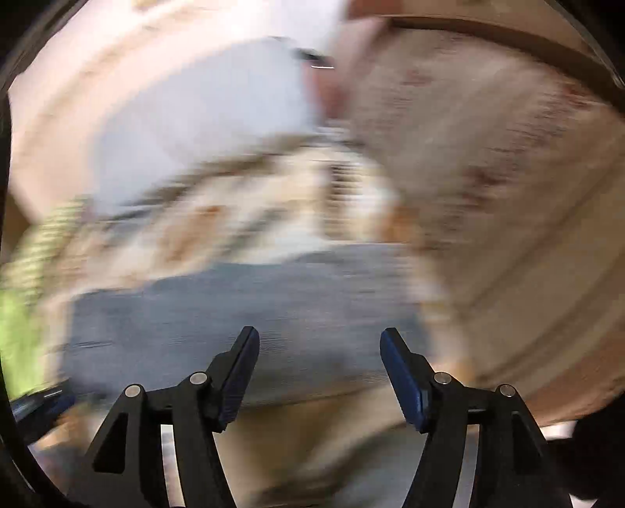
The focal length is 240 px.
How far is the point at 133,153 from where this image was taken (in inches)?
16.22

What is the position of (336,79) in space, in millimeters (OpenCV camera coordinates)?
(62, -580, 579)

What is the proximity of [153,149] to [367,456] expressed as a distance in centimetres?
68.1

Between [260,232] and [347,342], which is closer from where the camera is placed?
[347,342]

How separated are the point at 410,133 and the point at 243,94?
38.2cm

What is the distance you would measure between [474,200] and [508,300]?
0.400 ft

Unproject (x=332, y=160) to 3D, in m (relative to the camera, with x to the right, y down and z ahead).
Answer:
(0.035, -0.231, 0.481)

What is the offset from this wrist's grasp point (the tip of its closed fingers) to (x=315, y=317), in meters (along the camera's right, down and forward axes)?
(-0.002, 0.021, 0.146)

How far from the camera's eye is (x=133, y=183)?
0.428 m

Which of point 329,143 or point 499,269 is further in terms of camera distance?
point 329,143

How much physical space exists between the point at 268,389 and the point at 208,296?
0.443ft

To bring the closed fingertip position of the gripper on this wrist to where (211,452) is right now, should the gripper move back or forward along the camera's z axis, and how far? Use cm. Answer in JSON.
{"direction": "back", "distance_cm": 8.5}

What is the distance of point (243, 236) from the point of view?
0.388 metres

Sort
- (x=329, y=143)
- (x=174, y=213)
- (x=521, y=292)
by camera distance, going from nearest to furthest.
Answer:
(x=521, y=292), (x=174, y=213), (x=329, y=143)

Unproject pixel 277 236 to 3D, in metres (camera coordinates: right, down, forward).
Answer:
(-0.062, -0.050, 0.376)

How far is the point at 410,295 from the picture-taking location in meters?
0.275

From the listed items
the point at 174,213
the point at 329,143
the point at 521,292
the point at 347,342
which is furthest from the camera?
the point at 329,143

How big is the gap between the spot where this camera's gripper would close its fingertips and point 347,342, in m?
0.137

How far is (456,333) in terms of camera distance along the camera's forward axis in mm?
230

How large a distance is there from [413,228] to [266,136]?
361 millimetres

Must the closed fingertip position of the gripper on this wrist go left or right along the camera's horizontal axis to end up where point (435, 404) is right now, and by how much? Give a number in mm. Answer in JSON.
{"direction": "right", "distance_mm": 38}

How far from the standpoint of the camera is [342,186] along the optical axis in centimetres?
42.4

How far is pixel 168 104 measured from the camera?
0.404m

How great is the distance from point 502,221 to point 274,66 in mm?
607

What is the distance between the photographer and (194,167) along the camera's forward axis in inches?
17.87

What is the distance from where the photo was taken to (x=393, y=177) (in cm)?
37.7

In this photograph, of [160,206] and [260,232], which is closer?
[260,232]
